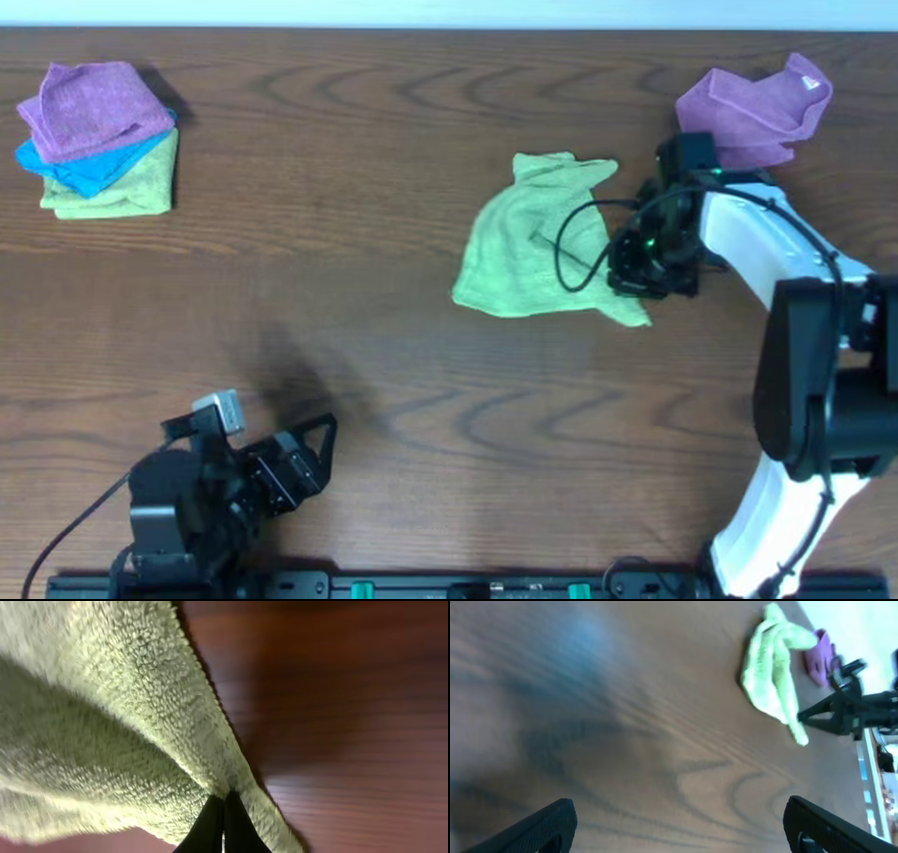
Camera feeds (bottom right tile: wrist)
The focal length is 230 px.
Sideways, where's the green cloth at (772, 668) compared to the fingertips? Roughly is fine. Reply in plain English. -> Taken left-right from the claw, the green cloth at (772, 668) is located 165 millimetres right.
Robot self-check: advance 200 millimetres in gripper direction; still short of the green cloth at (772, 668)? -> Yep.
